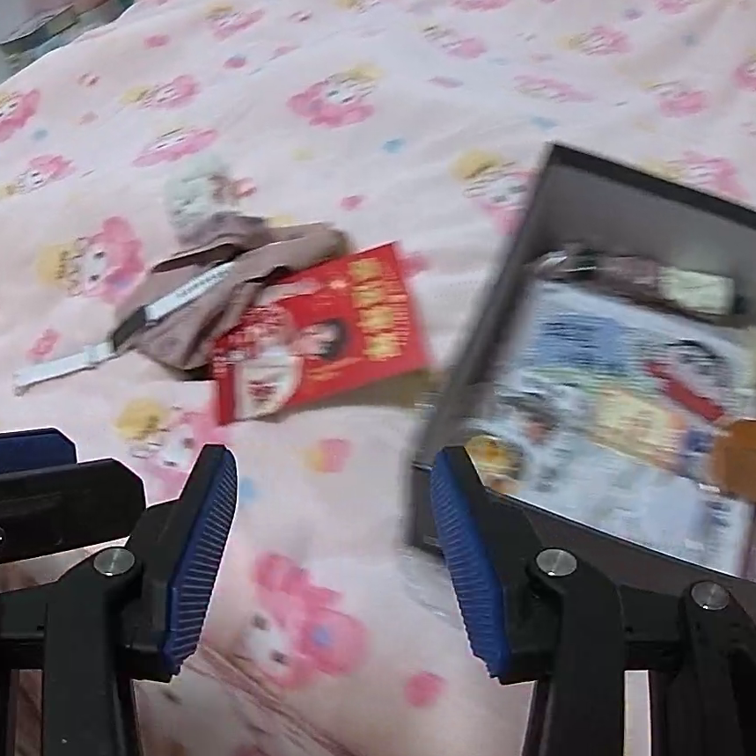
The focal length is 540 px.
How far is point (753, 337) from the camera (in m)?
0.274
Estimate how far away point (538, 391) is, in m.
0.277
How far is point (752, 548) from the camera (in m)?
0.196
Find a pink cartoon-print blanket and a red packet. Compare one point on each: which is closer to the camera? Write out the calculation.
Pink cartoon-print blanket: at (378, 74), depth ~ 51.6 cm
Red packet: at (334, 328), depth ~ 32.2 cm
Comparison: 32.2 < 51.6
Answer: red packet
